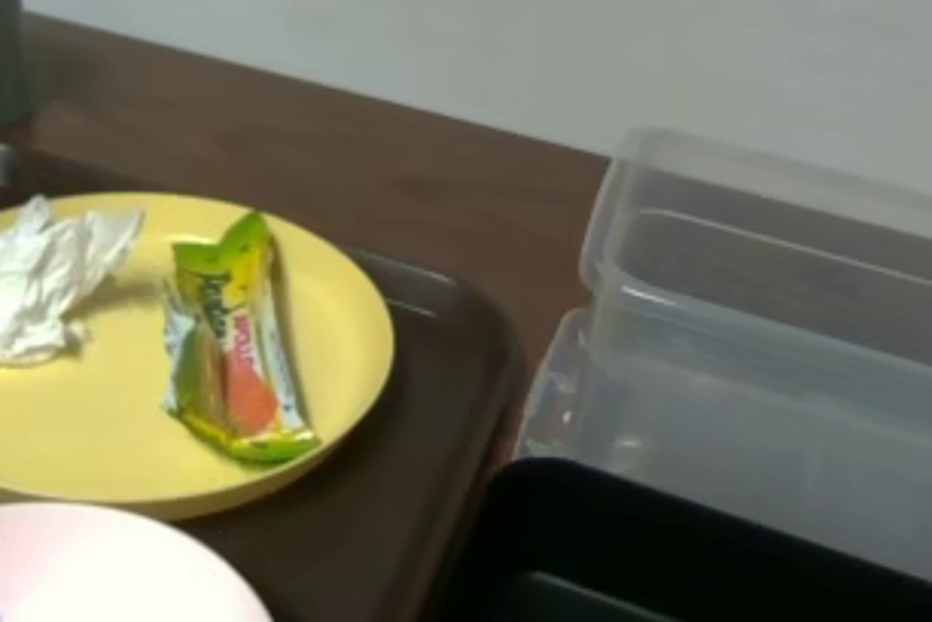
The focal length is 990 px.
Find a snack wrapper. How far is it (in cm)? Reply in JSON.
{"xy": [236, 394], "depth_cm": 35.2}
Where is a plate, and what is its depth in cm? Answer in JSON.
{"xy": [31, 431], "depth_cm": 32.6}
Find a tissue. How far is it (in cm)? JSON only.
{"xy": [4, 285], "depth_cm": 36.0}
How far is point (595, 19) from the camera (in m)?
0.580
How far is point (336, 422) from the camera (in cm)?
35.1
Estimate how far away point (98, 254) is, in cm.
37.3
